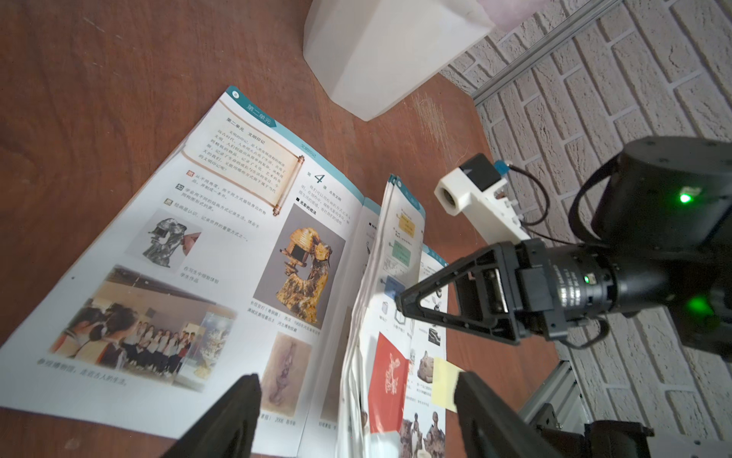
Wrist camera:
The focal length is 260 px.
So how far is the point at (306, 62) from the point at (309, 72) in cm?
Roughly 1.6 cm

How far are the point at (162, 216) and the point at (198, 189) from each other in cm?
Roughly 3.2 cm

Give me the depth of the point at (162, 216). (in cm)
Roughly 18.6 cm

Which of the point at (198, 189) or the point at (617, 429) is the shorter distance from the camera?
The point at (198, 189)

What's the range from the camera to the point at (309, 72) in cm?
Roughly 33.0 cm

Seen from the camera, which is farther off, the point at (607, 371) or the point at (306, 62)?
The point at (607, 371)

